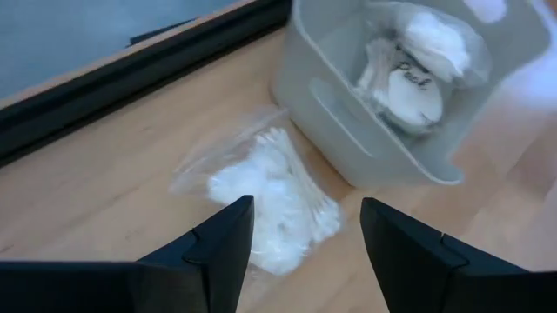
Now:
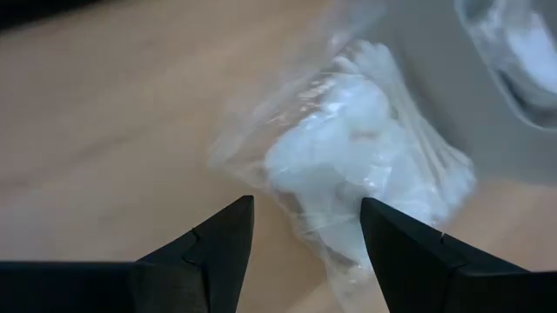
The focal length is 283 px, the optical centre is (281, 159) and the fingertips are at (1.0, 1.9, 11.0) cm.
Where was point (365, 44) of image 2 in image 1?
[272, 128]
